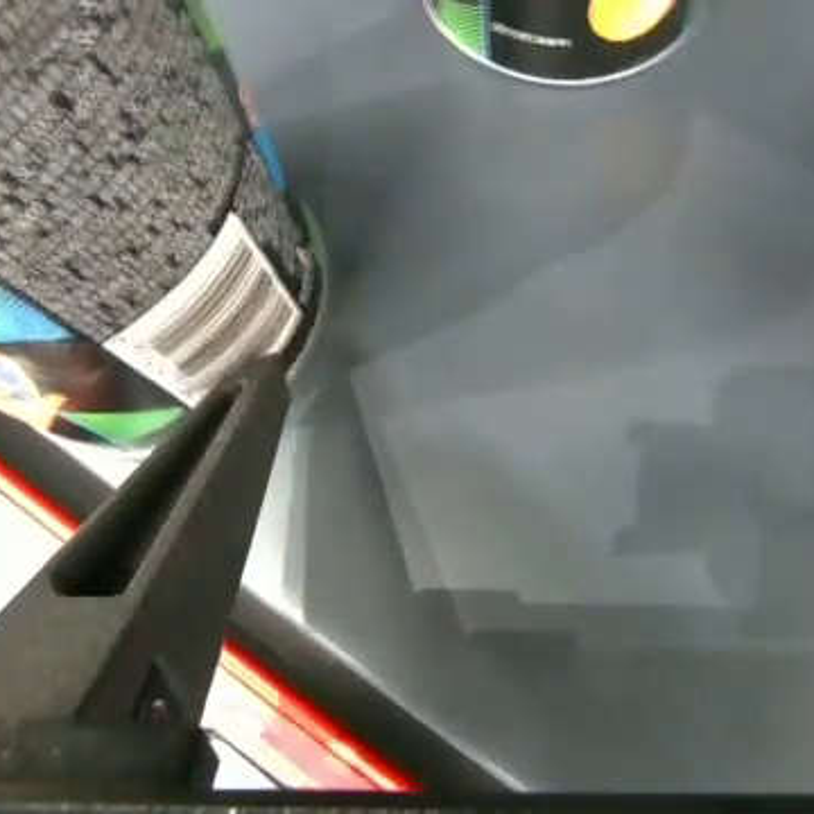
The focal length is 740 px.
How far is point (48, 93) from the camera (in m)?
0.074
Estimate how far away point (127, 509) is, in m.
0.090
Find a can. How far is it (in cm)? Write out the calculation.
Location: (550, 41)
Endpoints: (451, 42), (681, 42)
Apparent size = 681 - 451 = 230 px
Actual size: about 5.2 cm
Distance = focal length * actual size / apparent size = 740 * 5.2 / 230 = 16.7 cm
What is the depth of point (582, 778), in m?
0.126
